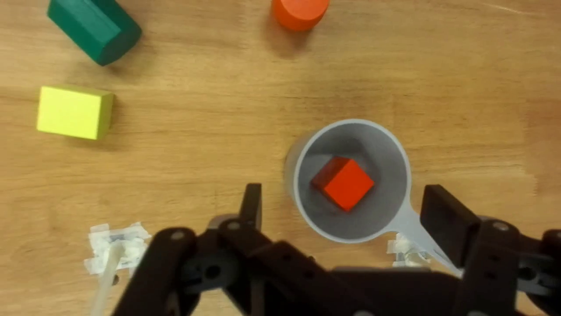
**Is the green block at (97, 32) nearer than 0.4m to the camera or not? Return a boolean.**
true

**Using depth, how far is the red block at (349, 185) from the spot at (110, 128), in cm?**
~18.3cm

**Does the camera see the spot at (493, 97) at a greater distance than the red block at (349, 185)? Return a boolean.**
true

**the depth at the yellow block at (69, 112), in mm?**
Close to 204mm.

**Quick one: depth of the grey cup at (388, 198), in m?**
Around 0.245m.

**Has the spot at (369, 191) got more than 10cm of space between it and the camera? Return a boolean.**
true

